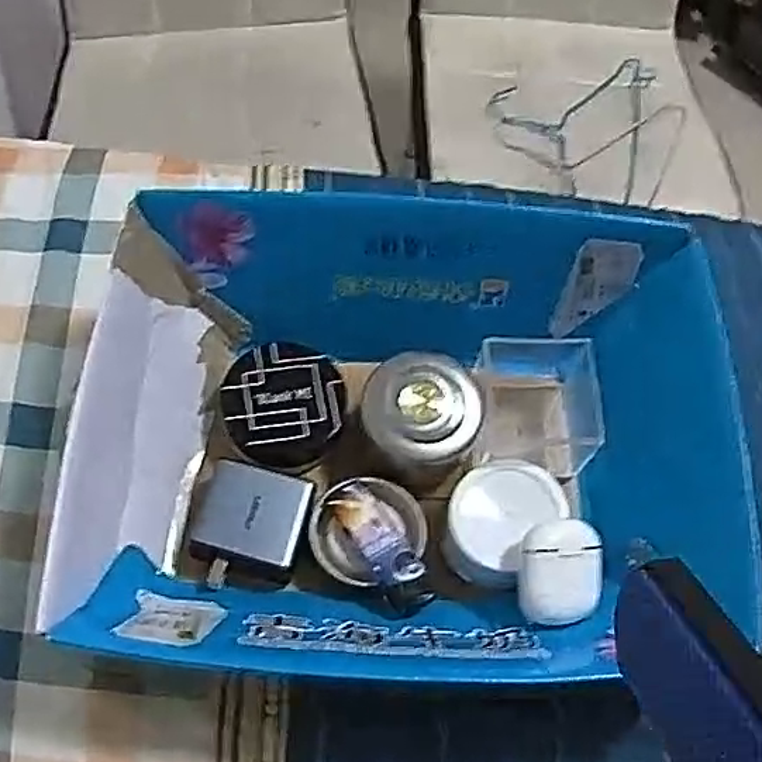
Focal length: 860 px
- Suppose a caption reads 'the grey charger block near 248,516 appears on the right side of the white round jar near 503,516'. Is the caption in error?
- Yes.
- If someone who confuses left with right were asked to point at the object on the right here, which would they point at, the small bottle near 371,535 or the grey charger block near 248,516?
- The grey charger block.
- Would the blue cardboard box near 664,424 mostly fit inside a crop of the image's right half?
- Yes.
